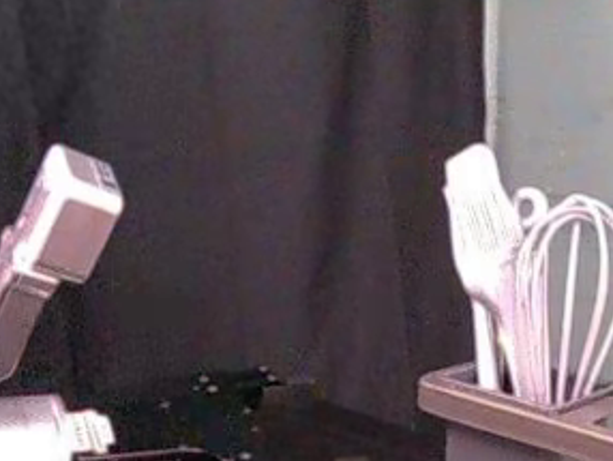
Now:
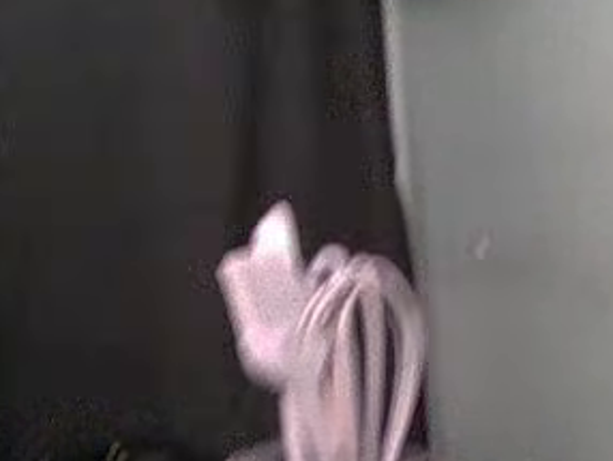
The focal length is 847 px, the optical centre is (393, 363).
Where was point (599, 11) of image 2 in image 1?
out of view
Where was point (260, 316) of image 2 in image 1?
[471, 240]
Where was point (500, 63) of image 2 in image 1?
[602, 22]
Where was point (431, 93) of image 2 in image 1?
[527, 48]
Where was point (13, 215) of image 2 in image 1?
[121, 141]
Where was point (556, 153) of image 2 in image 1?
out of view
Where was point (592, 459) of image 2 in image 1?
out of view
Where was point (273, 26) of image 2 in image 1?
out of view
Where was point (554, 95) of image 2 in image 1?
out of view
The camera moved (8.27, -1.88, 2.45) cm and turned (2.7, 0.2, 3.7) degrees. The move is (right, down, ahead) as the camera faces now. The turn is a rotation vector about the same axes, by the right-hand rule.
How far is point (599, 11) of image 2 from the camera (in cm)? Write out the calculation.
In image 1: out of view, so can't triangulate
Estimated depth ~ 78.5 cm
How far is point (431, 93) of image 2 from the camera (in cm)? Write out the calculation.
In image 1: (527, 48)
Lens distortion: small
Corrected for the turn = (527, 48) rotated by (-2.7, -0.2, -3.7) degrees = (503, 85)
Shift in x = 503 - 431 = 72 px
Pixels from centre = 503 - 393 = 110 px
Depth = (focal length * move right - pixels from centre * move ahead) / shift = (847 * 8.27 - 110 * 2.45) / 72 = (7004.69 - 269.5) / 72 = 6735.19 / 72 = 93.5 cm
